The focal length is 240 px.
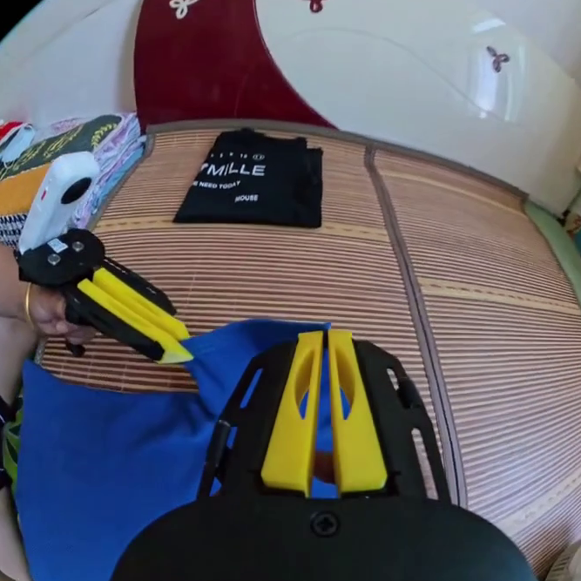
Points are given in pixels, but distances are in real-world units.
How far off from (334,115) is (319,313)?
87.8 cm

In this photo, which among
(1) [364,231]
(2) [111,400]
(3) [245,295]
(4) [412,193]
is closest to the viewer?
(2) [111,400]

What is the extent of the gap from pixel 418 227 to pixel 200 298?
0.66 meters

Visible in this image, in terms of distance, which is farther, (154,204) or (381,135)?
(381,135)

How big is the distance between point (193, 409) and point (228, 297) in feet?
0.80

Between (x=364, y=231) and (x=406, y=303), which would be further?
(x=364, y=231)

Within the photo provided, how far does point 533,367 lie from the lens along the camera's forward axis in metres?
0.43

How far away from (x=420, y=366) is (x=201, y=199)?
727mm

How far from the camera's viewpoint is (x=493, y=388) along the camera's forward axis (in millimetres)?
400

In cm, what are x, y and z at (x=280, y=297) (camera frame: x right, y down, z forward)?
(-2.0, 1.4, 52.1)

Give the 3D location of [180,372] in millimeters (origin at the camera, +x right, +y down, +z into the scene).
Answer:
(-200, 137, 400)

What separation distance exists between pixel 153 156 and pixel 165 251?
0.65 m

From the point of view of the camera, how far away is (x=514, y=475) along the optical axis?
269 millimetres

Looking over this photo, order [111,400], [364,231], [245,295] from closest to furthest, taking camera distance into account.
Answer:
[111,400], [245,295], [364,231]

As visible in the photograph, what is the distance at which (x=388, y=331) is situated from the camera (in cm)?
48.3

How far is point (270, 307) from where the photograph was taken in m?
0.51

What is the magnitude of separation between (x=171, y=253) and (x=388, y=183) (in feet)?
2.56

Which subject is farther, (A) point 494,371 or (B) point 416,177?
(B) point 416,177

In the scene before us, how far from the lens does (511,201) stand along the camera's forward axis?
969 mm

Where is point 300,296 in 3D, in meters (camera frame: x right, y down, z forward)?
(0.020, 0.012, 0.525)

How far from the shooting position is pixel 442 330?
490mm

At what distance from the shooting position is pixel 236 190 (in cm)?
72.2

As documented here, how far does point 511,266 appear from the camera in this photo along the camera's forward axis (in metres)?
0.65
